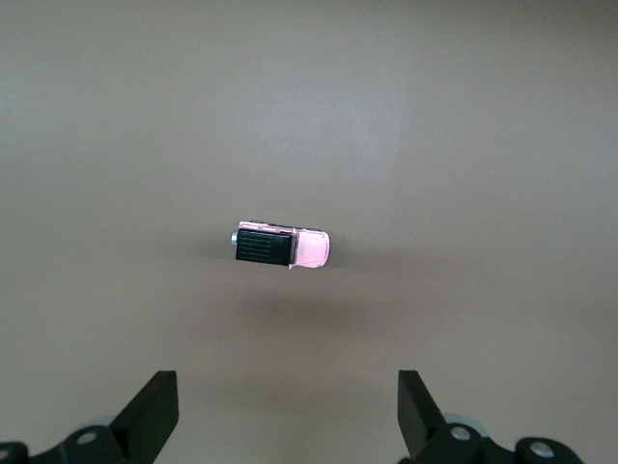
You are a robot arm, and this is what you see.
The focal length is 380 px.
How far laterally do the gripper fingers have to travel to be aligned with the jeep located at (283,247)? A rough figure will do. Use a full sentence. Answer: The left-right offset of the jeep located at (283,247) with respect to the end effector is 27mm left.
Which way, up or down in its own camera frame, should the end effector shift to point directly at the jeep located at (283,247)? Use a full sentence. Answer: In image space, the end effector points at the jeep located at (283,247) after moving up.
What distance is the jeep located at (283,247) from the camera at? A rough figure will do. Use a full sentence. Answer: In camera coordinates, the jeep located at (283,247) has a depth of 487mm.
